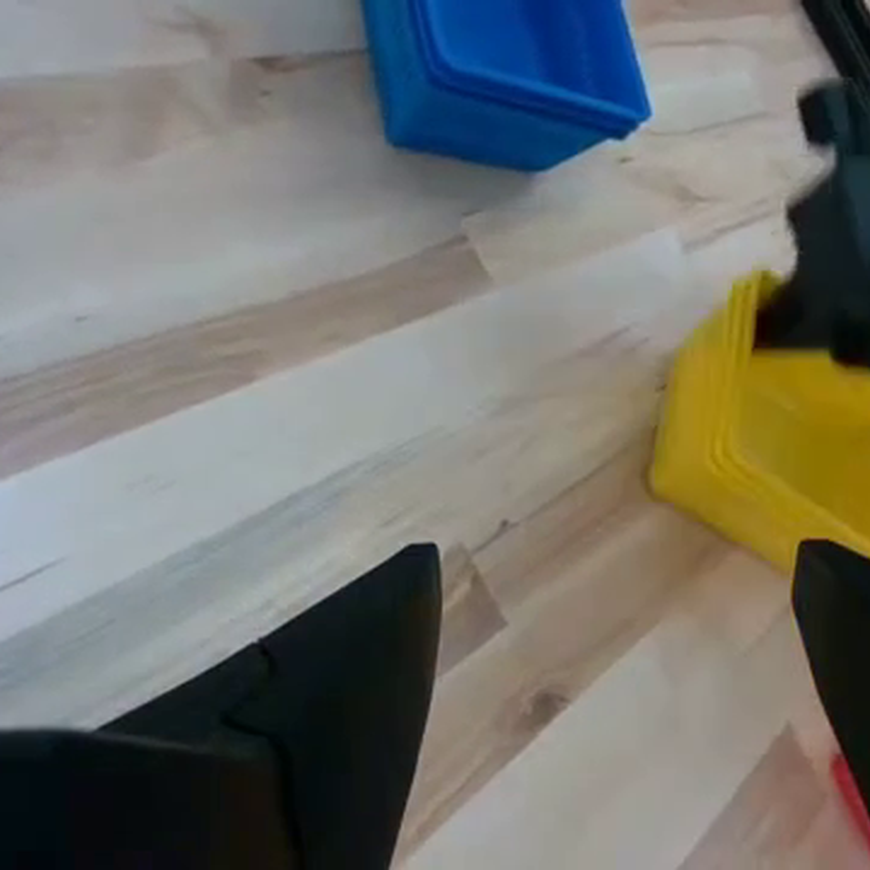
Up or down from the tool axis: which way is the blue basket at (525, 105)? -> up
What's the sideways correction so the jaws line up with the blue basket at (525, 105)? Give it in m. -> 0.020 meters to the left
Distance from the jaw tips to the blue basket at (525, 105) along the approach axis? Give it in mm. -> roughly 262 millimeters
